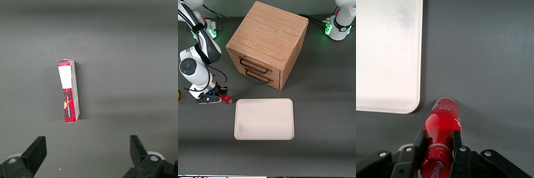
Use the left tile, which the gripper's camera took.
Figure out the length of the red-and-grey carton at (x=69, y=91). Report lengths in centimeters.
Approx. 21.0 cm

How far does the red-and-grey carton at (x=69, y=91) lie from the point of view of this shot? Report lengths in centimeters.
Approx. 47.0 cm

